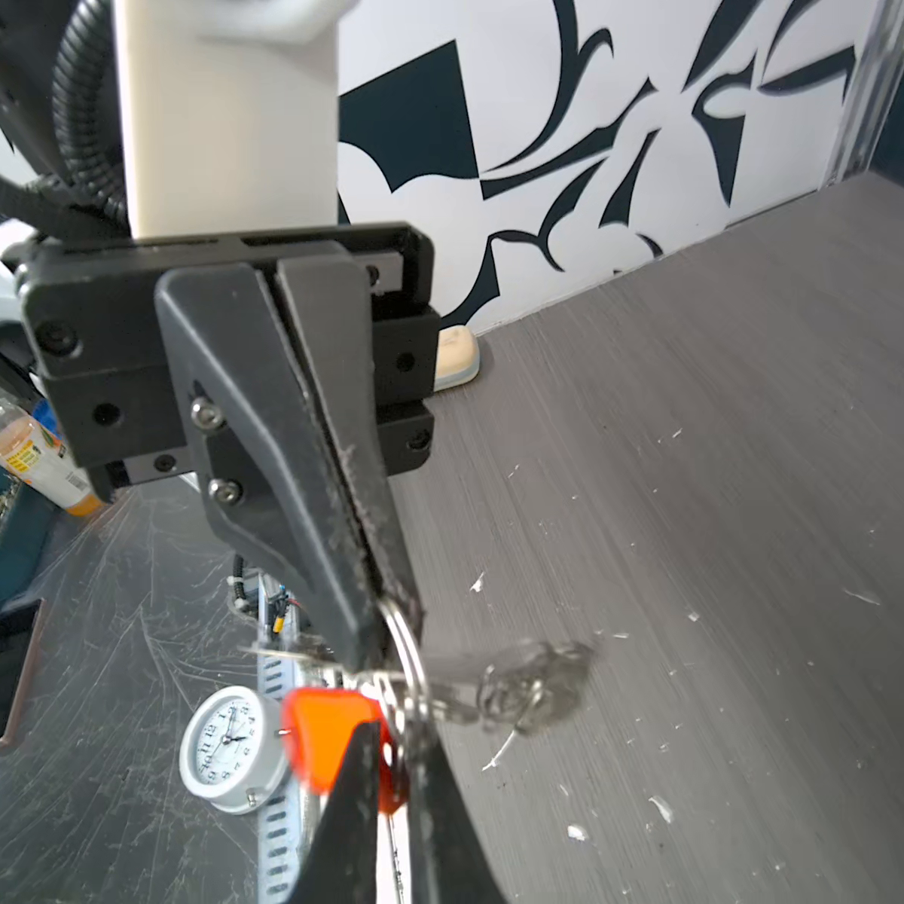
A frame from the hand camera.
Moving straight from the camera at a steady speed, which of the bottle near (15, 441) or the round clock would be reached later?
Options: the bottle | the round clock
the bottle

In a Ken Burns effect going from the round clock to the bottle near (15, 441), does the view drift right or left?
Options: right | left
left

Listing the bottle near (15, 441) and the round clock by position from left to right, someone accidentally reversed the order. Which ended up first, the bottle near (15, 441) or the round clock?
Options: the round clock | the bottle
the round clock

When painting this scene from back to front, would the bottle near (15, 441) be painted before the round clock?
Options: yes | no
yes

